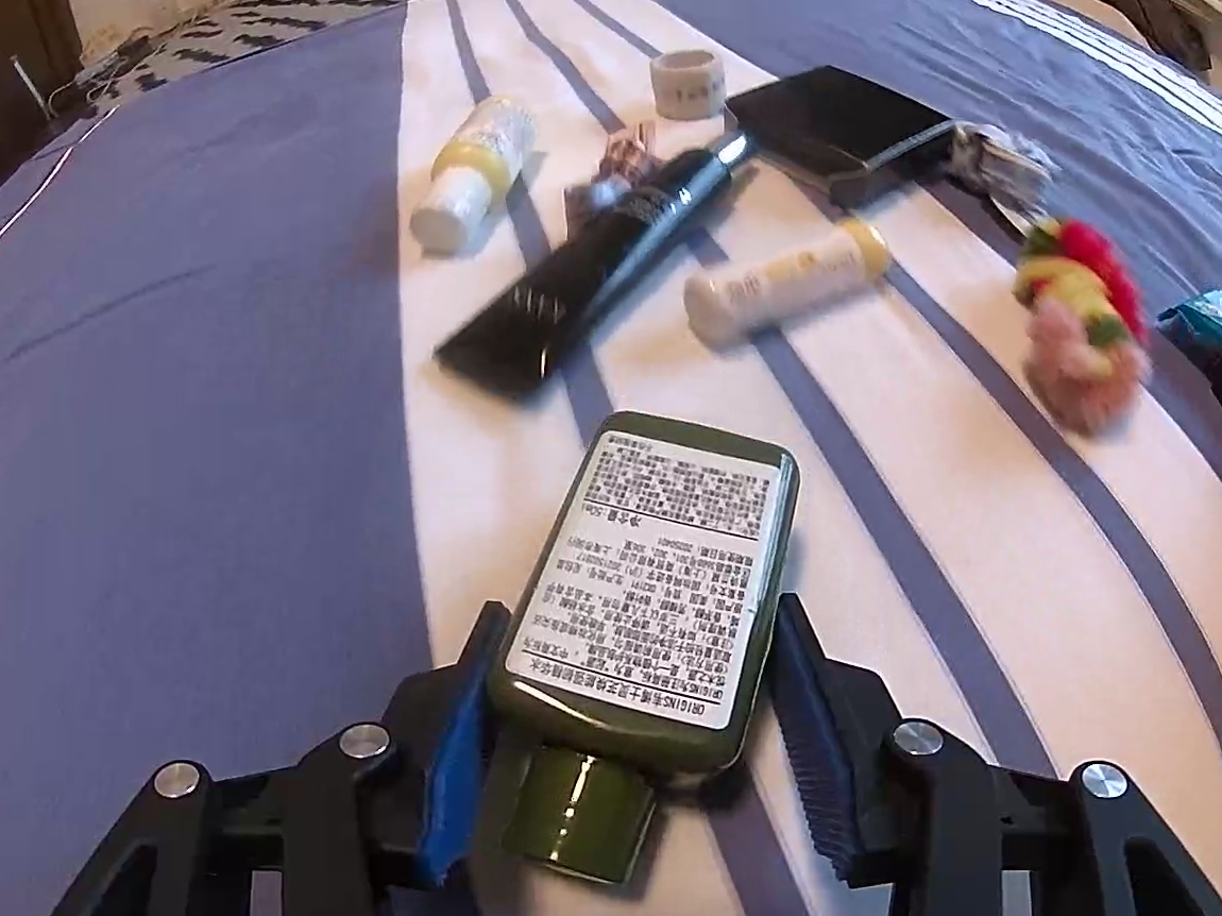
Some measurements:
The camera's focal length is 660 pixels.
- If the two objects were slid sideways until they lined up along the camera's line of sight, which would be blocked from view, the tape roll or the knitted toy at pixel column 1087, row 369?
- the tape roll
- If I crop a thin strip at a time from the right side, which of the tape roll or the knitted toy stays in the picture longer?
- the tape roll
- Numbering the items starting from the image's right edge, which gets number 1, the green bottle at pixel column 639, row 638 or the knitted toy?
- the knitted toy
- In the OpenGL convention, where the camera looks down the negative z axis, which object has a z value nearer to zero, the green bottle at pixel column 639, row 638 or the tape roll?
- the green bottle
